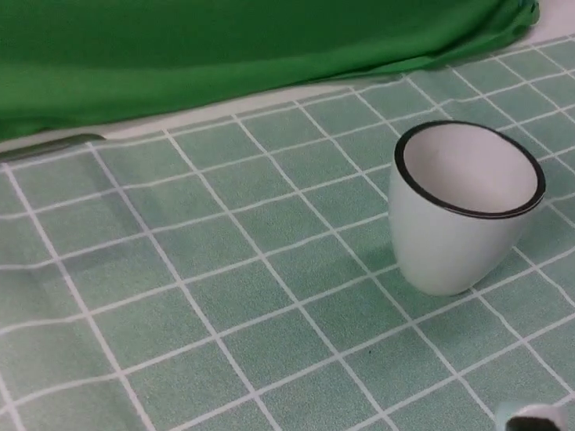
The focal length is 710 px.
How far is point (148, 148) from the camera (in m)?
0.431
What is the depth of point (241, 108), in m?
0.477
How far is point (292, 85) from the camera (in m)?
0.507
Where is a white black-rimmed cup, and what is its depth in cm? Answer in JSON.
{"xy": [454, 165], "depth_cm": 37.8}
